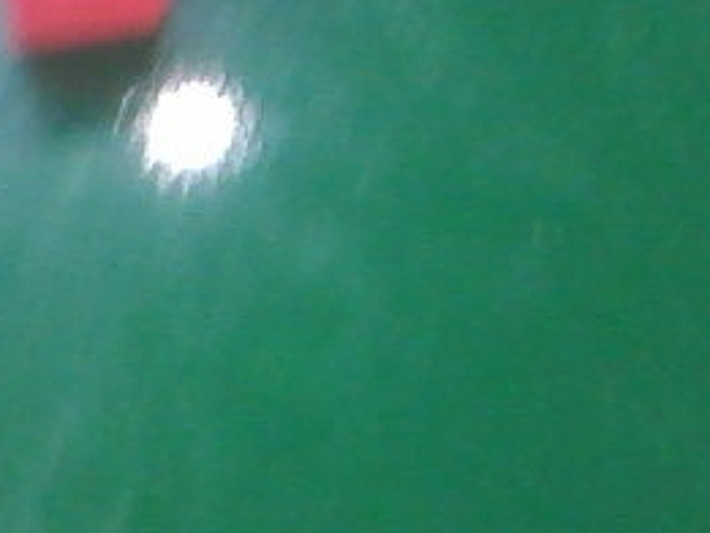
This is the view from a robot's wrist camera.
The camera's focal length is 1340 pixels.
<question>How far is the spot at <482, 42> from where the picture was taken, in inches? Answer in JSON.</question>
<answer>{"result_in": 12.5}</answer>
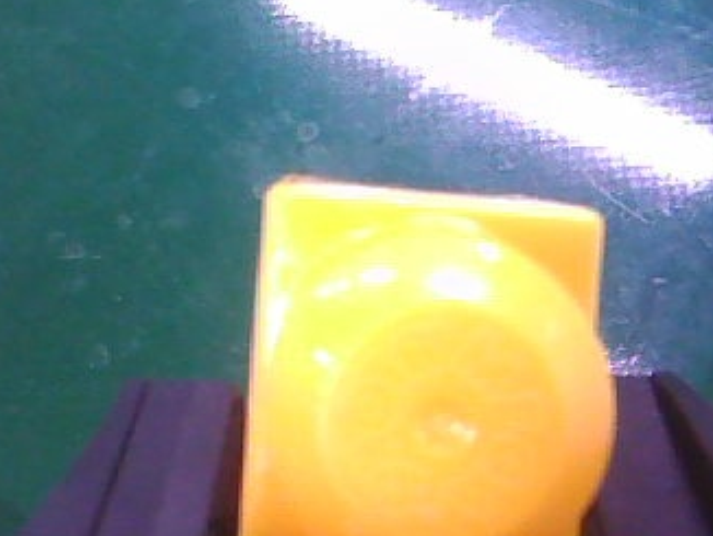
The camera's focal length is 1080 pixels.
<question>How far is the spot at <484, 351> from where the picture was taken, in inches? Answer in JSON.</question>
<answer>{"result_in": 3.4}</answer>
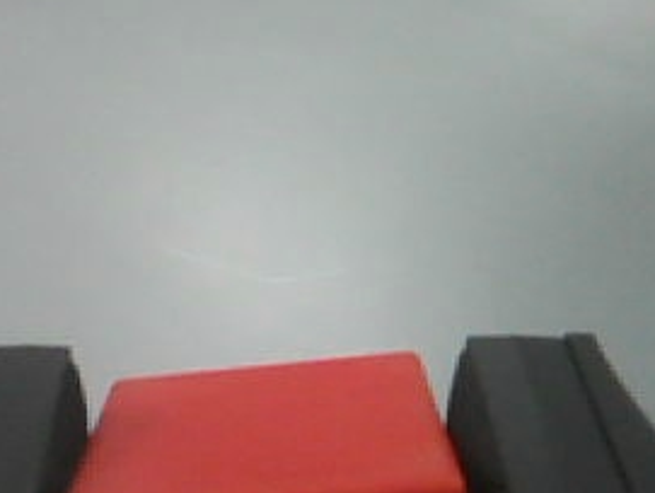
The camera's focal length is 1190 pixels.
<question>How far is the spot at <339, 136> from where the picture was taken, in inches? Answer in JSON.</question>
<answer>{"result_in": 64.8}</answer>
